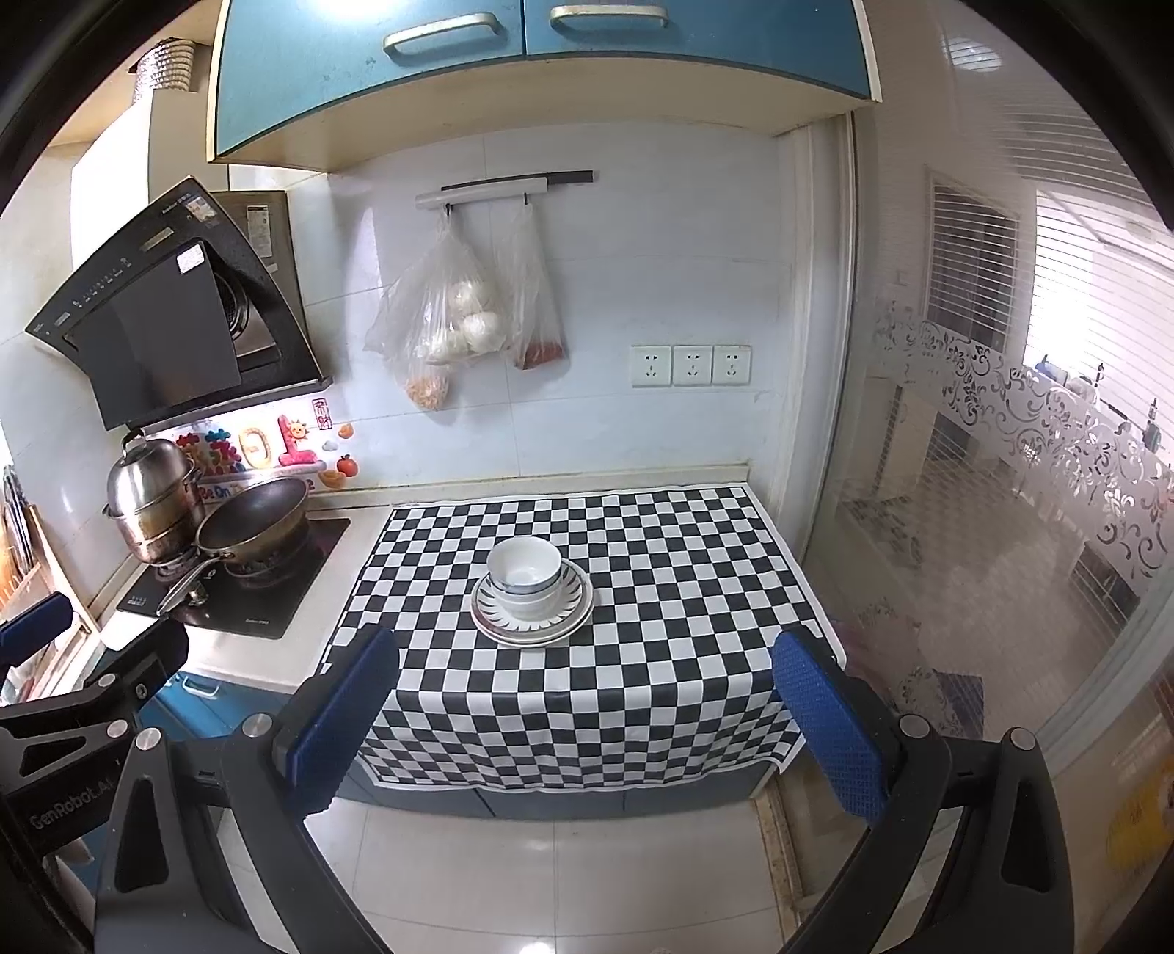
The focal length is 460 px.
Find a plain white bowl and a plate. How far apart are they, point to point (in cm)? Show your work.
Plain white bowl: at (523, 564), depth ≈ 66.6 cm
Plate: at (507, 630), depth ≈ 64.7 cm
Gap across the image ≈ 10.0 cm
Depth gap = 66.6 - 64.7 = 1.9 cm
Straight-line distance = √(gap across the image² + depth gap²) = √(10.0² + 1.9²) = 10.2 cm
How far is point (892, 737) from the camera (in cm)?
6.3
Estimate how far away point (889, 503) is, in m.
0.599
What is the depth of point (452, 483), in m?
1.016
